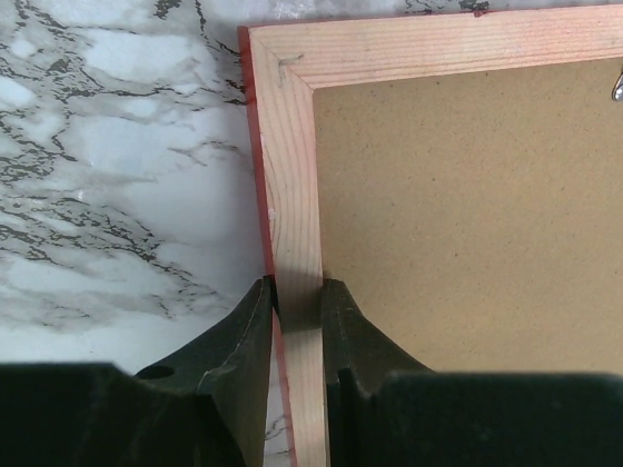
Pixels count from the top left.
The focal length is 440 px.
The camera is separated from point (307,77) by 11.5 centimeters.
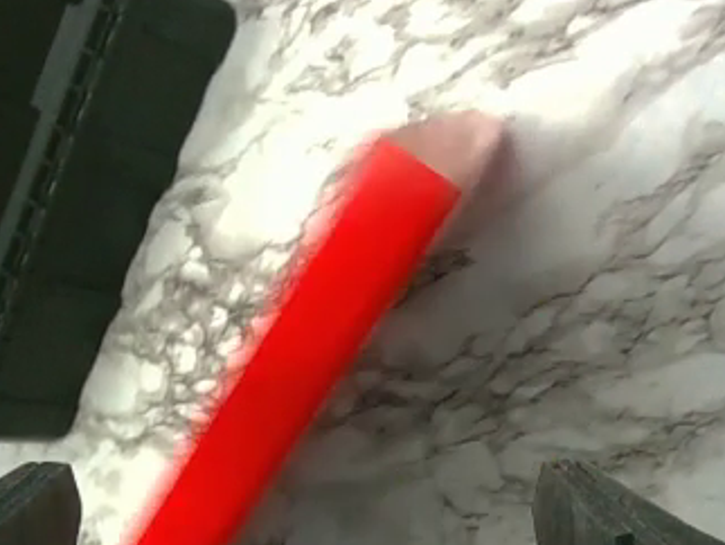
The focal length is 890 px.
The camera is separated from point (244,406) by 20.7 centimeters.
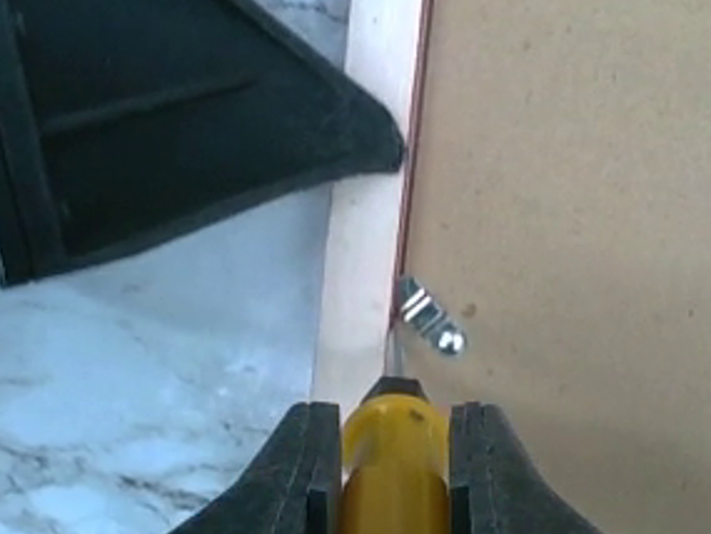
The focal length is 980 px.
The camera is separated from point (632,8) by 21.1 centimeters.
